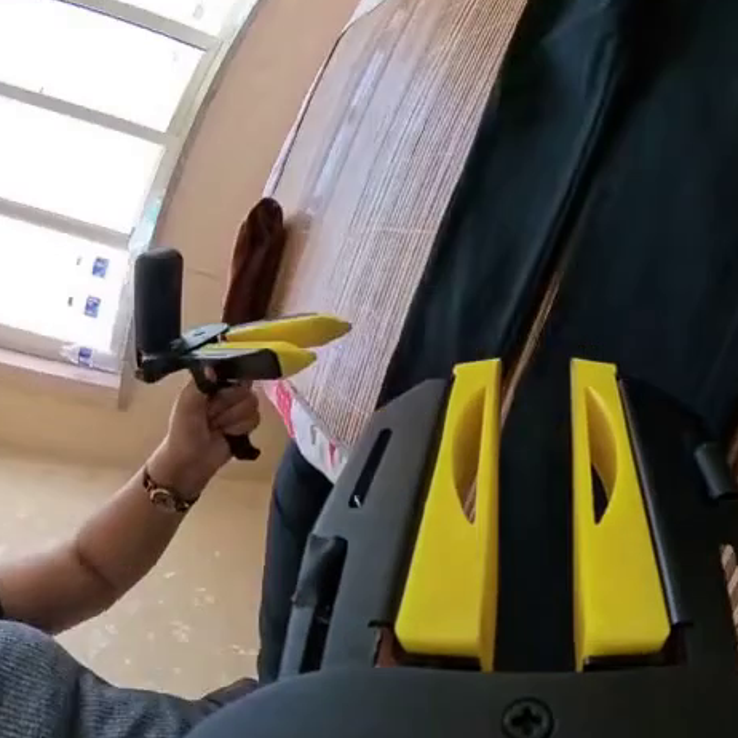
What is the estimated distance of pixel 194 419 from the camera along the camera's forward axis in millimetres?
433

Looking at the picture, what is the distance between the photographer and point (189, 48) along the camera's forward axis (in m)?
1.448

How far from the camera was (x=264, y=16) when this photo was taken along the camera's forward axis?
1.335 m

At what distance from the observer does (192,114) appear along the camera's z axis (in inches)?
56.53

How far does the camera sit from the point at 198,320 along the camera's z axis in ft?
5.342

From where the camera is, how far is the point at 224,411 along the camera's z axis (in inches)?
16.98

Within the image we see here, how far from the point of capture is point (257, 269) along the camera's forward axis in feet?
2.823

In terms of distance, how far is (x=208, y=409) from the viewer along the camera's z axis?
1.407ft

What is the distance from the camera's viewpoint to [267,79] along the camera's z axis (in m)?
1.418
